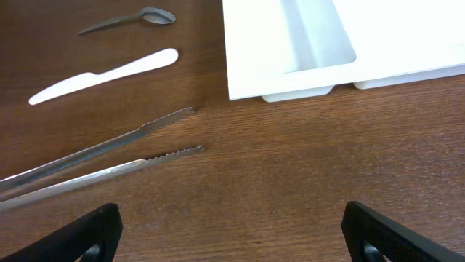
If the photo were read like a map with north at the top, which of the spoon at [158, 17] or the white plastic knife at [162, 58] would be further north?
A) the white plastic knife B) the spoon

B

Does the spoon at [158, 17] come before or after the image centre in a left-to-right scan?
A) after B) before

B

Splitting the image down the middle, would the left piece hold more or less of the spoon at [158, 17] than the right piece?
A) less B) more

B

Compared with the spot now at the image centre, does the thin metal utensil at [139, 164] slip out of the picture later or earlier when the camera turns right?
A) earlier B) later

A

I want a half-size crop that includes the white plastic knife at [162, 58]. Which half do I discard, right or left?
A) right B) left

A

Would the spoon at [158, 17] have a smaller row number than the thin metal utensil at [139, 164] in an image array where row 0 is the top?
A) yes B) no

A

